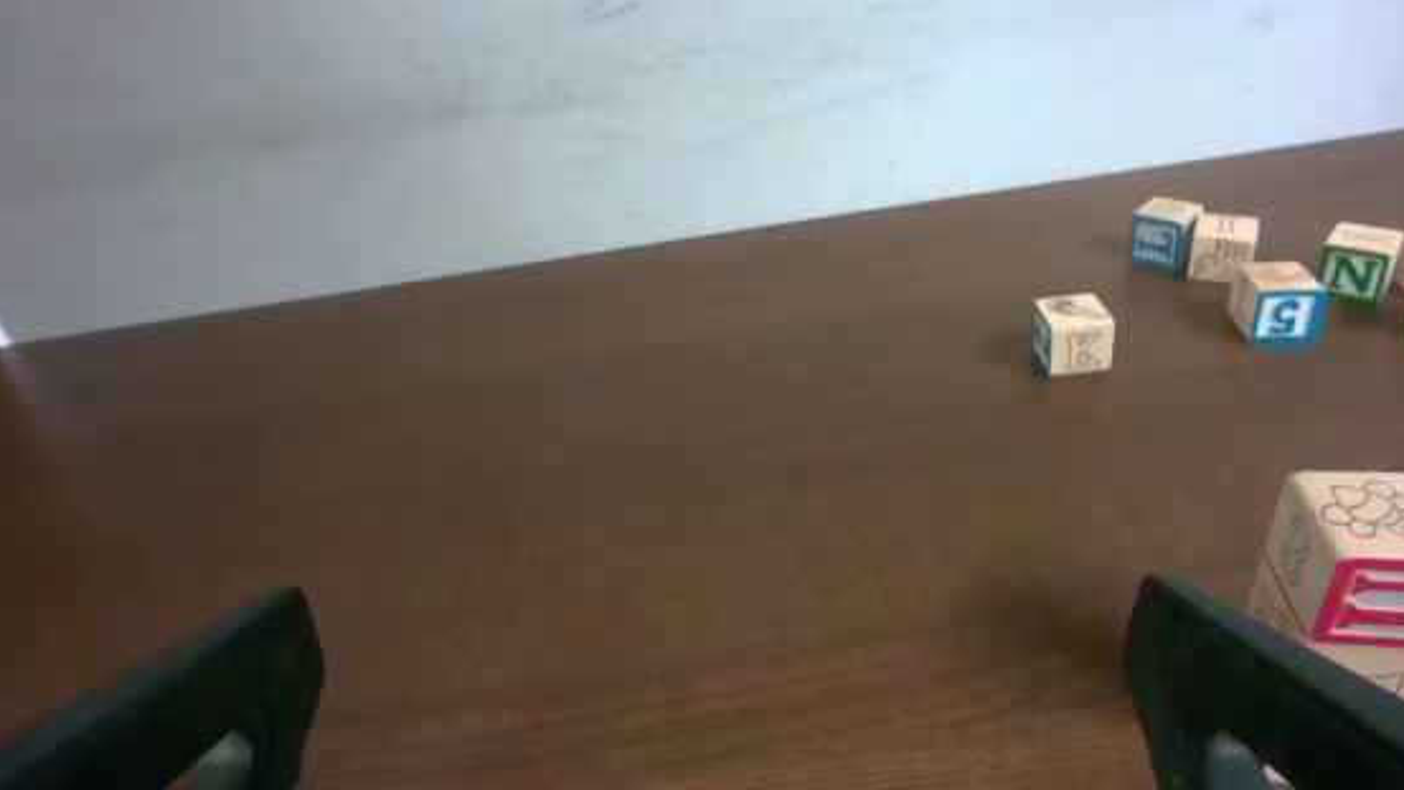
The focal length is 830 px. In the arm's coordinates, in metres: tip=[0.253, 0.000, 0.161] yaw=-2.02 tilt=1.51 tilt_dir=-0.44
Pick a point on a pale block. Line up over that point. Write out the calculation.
Pale block: pixel (1072, 323)
Where the gripper would land: below the picture
Gap right in the picture ≈ 0.152 m
Gap up in the picture ≈ 0.284 m
Picture right, in the arm's axes = (cos(yaw), sin(yaw)) = (cos(-2.02), sin(-2.02)) = (-0.434, -0.901)
Picture up, in the arm's axes = (-sin(yaw), cos(yaw)) = (0.901, -0.434)
Move = gap right * picture right + gap up * picture up = 0.152 * (-0.434, -0.901) + 0.284 * (0.901, -0.434) = (0.190, -0.260) m
Goal = tip + move = (0.253, 0.000) + (0.190, -0.260) = (0.443, -0.260) m
Distance to move = sqrt(0.190^2 + (-0.260)^2) = 0.322 m
Lined up already (within 0.02 m)? 0.322 >= 0.02, so no
